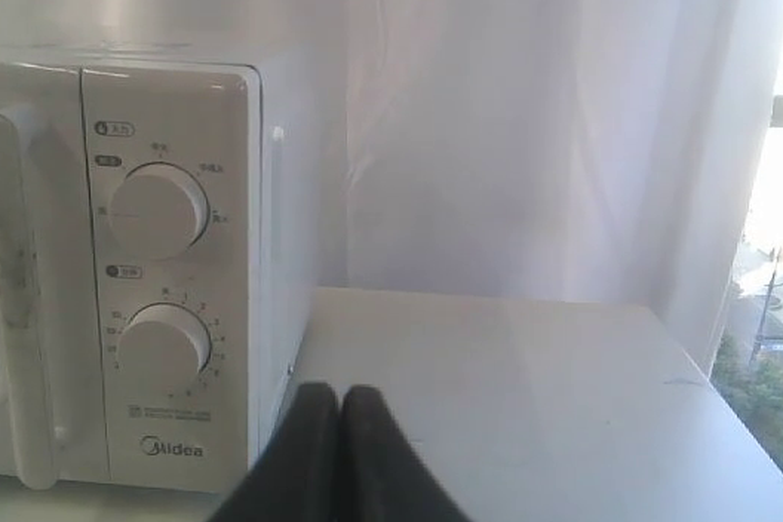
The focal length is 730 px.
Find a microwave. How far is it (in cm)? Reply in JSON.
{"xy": [91, 224], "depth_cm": 34.0}
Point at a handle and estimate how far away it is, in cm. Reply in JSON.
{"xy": [8, 132], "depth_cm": 31.9}
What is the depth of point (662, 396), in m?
0.522
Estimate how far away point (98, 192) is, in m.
0.334
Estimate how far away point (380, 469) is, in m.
0.089
